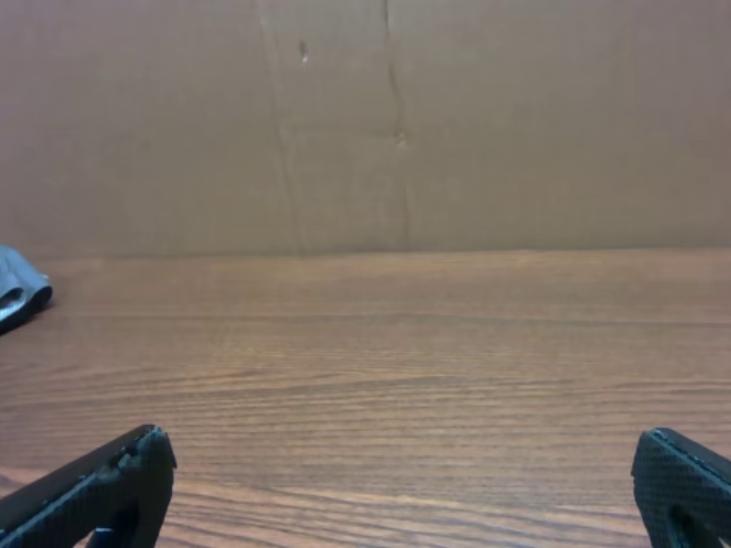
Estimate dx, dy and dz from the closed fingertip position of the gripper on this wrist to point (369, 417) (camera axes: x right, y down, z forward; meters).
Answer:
(-0.003, 0.074, 0.279)

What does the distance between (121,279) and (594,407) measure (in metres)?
0.590

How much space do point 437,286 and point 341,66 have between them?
0.278m

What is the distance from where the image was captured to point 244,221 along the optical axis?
0.683 metres

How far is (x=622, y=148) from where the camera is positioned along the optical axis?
1.810 ft

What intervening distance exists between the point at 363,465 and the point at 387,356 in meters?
0.122

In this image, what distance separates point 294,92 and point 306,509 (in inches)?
18.29

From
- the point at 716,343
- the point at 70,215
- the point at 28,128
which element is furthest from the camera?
the point at 70,215

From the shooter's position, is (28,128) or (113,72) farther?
(28,128)

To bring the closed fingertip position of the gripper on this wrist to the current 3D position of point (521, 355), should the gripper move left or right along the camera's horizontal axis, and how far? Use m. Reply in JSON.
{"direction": "right", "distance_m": 0.128}

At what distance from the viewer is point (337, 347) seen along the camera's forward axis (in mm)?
465

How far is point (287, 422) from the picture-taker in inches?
14.98

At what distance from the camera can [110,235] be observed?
0.735 m

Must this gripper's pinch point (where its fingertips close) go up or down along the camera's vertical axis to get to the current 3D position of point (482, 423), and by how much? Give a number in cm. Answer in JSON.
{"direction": "down", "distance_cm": 7.4}

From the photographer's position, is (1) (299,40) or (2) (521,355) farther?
(1) (299,40)

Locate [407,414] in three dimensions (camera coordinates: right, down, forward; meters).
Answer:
(0.032, 0.106, 0.372)

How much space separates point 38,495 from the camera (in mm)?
68

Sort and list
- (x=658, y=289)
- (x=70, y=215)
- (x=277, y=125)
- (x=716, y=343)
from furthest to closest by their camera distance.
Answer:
(x=70, y=215) → (x=277, y=125) → (x=658, y=289) → (x=716, y=343)

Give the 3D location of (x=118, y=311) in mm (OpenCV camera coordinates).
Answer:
(-282, 43, 587)

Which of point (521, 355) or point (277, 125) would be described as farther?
point (277, 125)

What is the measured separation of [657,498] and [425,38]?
55.1cm

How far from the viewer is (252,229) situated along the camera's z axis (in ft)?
2.247

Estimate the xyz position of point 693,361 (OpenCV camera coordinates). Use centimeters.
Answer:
(26.7, 7.2, 38.1)

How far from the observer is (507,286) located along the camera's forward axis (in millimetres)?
531

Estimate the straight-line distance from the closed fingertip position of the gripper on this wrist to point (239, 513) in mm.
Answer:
259

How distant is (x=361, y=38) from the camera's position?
0.557 meters

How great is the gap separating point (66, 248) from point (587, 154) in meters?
0.737
